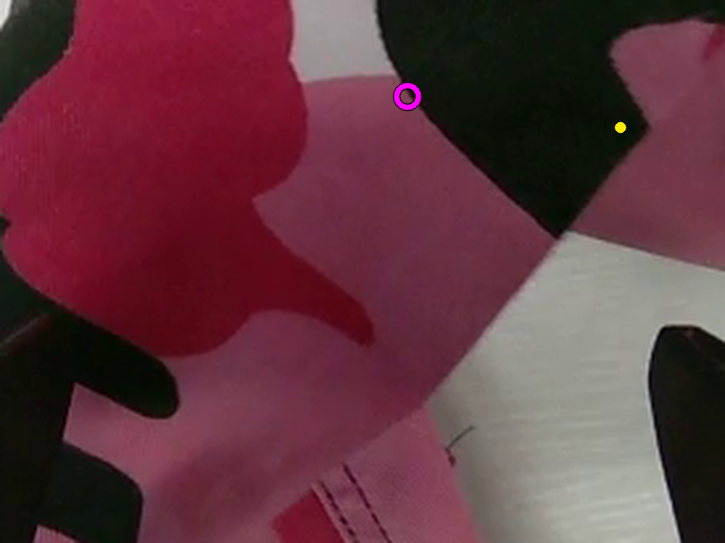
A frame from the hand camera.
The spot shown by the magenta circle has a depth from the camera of 0.14 m.
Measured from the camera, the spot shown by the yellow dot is 0.15 m away.
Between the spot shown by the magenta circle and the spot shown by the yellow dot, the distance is 0.03 m.
